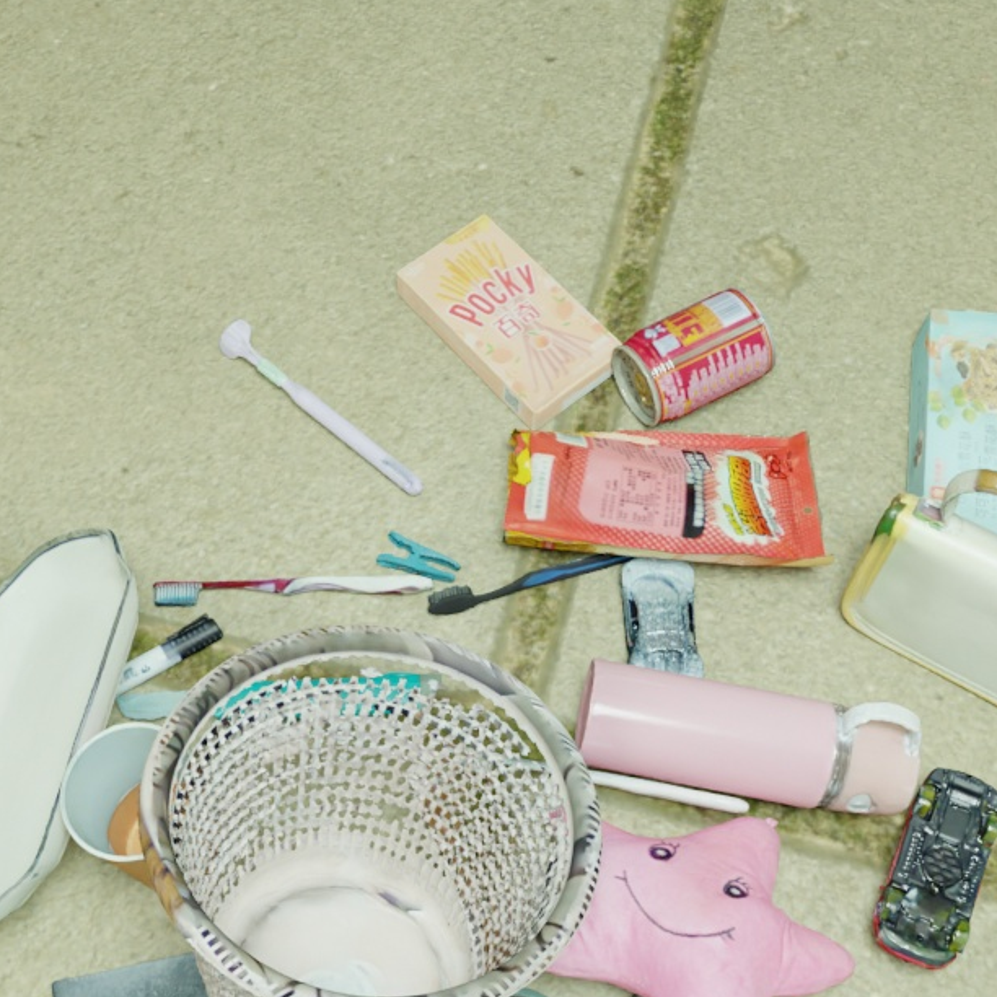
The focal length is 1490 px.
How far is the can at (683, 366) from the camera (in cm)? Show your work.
Opposite edges: (620, 394), (765, 322)
True size parallel to the image plane ~ 11.1 cm
Size in pixels = sqrt((765 - 620)**2 + (394 - 322)**2) = 162 px
Depth = focal length * true size / size in pixels = 1490 * 11.1 / 162 = 102.1 cm
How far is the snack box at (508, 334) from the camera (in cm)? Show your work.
Opposite edges: (435, 245), (585, 395)
True size parallel to the image plane ~ 15.1 cm
Size in pixels = sqrt((585 - 435)**2 + (395 - 245)**2) = 212 px
Depth = focal length * true size / size in pixels = 1490 * 15.1 / 212 = 106.1 cm
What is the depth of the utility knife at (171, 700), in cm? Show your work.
Opposite edges: (117, 708), (439, 677)
True size parallel to the image plane ~ 20.7 cm
Size in pixels = sqrt((439 - 117)**2 + (708 - 677)**2) = 323 px
Depth = focal length * true size / size in pixels = 1490 * 20.7 / 323 = 95.5 cm
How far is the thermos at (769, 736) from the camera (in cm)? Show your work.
Opposite edges: (577, 715), (919, 767)
True size parallel to the image plane ~ 20.7 cm
Size in pixels = sqrt((919 - 577)**2 + (767 - 715)**2) = 346 px
Depth = focal length * true size / size in pixels = 1490 * 20.7 / 346 = 89.1 cm
